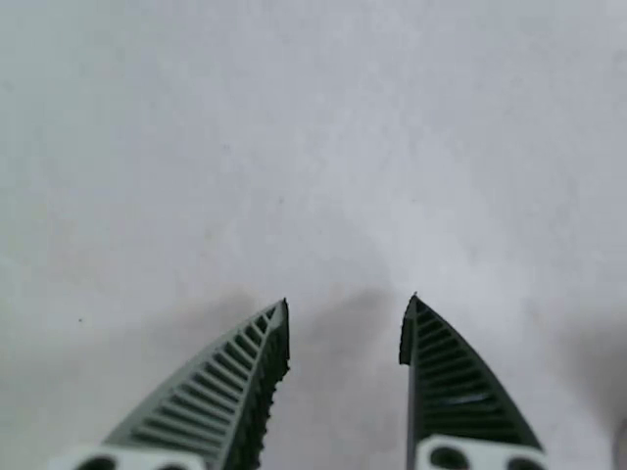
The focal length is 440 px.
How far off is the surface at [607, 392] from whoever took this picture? 14.8 cm
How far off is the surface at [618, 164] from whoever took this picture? 14.9 cm
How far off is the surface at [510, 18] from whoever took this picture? 14.6 cm
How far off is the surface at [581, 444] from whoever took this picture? 14.8 cm
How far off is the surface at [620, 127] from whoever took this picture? 14.8 cm
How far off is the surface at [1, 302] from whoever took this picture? 13.6 cm
